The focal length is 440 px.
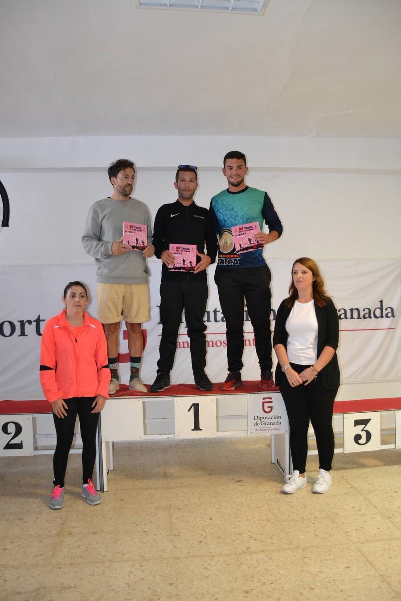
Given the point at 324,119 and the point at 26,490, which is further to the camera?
the point at 324,119

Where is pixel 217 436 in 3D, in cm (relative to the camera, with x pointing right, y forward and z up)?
(12, 306, -95)

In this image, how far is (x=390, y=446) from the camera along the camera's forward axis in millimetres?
3209

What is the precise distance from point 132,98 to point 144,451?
293cm

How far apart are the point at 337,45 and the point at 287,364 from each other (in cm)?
199

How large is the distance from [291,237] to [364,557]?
2905 mm

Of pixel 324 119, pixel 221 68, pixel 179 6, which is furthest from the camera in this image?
pixel 324 119

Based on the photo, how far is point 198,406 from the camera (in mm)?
3045

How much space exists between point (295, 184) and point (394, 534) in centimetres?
313

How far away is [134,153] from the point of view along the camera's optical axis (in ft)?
13.1

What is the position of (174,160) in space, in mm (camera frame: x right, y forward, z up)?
(-240, 4023, 1289)

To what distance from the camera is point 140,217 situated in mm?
3041

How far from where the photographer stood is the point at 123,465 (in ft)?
11.6

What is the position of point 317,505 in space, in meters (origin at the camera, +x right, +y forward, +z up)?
(0.72, 2.70, -1.27)

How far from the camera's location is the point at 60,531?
2436 mm

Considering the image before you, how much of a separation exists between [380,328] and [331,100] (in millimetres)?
2177

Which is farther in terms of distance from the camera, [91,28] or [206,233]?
[206,233]

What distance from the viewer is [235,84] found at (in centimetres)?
313

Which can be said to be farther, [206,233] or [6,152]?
[6,152]

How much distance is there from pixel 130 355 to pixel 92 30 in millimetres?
2032

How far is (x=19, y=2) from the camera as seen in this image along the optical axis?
221 centimetres

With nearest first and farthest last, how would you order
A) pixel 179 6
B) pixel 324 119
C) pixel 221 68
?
pixel 179 6
pixel 221 68
pixel 324 119

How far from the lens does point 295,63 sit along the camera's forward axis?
2859 mm
